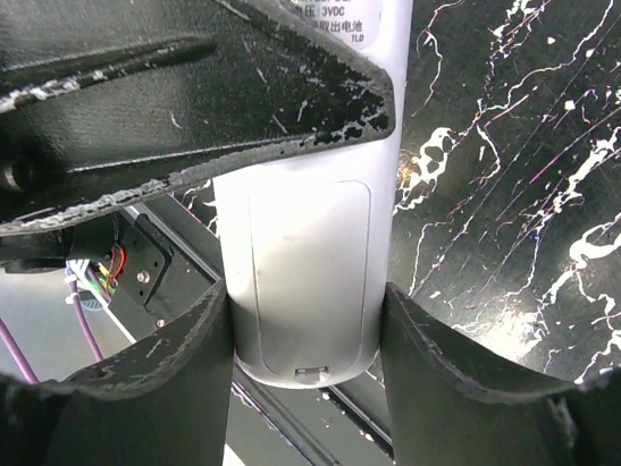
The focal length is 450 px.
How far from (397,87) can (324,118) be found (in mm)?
21

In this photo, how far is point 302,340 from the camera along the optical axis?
0.122m

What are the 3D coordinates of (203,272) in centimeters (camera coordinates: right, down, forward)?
(-11.1, 4.1, 46.6)

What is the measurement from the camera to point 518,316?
12.64 inches

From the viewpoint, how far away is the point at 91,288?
0.548 meters

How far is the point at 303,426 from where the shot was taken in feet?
1.330

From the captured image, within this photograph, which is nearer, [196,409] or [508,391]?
[508,391]

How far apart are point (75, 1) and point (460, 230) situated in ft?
1.026

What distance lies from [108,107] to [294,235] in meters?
0.048

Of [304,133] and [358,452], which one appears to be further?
[358,452]

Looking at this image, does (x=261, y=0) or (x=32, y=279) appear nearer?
(x=261, y=0)

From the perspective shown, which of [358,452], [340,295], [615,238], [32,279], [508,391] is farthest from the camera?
[32,279]

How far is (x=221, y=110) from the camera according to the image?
81 millimetres

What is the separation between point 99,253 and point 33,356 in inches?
9.09

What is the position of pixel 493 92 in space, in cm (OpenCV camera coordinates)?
(13.6, -10.5, 32.9)

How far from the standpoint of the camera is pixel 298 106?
3.20 inches

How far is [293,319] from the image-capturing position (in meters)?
0.119

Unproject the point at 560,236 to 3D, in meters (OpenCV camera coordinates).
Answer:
(0.175, 0.002, 0.308)

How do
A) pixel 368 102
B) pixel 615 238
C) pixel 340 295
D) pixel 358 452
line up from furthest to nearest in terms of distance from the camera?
1. pixel 358 452
2. pixel 615 238
3. pixel 340 295
4. pixel 368 102

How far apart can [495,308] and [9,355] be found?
0.661m

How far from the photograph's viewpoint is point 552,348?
0.311 meters

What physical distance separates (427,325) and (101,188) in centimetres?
7.5

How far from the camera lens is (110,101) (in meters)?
0.080
